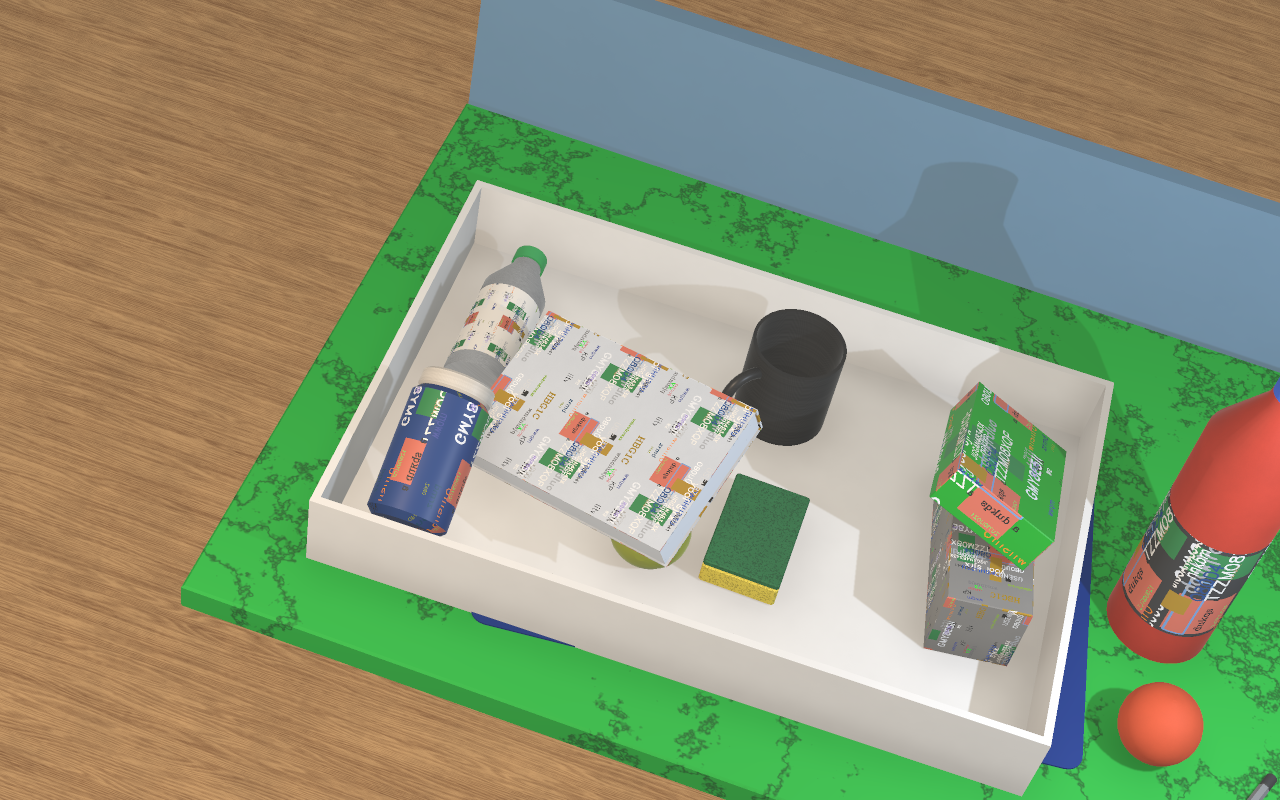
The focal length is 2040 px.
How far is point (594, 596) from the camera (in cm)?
157.7
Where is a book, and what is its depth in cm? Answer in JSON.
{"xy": [612, 437], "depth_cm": 165.2}
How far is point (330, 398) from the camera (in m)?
1.760
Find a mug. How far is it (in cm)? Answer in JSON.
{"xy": [783, 393], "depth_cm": 175.2}
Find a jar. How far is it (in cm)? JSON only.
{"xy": [432, 450], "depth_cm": 161.0}
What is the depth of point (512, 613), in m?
1.623
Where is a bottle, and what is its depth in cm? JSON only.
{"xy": [501, 318], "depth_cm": 176.7}
